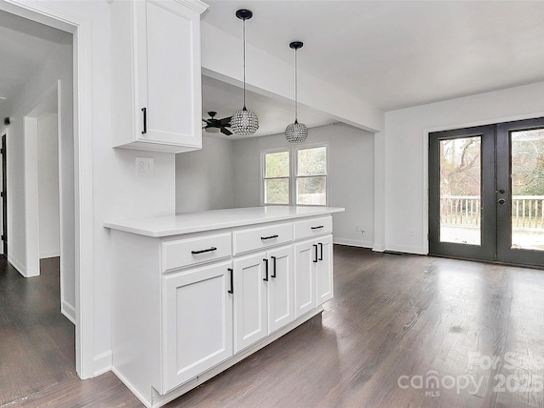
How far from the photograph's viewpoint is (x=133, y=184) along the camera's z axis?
6.54 feet

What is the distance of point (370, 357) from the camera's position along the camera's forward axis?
6.78 feet

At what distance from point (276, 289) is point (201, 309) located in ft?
2.05

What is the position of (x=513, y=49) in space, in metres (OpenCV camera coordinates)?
(2.40, -1.54, 3.21)

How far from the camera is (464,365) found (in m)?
1.97

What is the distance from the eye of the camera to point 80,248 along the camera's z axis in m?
1.78

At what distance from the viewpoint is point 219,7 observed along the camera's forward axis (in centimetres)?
235

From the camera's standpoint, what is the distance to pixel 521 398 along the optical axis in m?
1.67

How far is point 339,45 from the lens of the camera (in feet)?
9.93

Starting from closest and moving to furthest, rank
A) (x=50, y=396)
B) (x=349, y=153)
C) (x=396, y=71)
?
(x=50, y=396) → (x=396, y=71) → (x=349, y=153)

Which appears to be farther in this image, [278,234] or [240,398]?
[278,234]

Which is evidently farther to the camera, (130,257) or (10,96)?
(10,96)

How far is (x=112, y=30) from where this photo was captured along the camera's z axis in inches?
73.3

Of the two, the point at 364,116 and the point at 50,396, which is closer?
the point at 50,396

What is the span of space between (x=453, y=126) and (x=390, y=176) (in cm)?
122

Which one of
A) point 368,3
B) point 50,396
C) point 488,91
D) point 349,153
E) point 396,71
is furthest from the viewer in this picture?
point 349,153

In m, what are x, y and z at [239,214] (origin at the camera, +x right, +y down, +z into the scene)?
(-0.23, 0.08, 2.23)

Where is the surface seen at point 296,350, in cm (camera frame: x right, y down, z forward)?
(17, 100, 215)

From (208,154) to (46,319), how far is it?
5627 mm

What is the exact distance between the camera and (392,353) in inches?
83.3

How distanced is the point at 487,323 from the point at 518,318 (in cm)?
34

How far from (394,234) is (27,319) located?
17.2ft

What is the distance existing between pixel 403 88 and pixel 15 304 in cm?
512
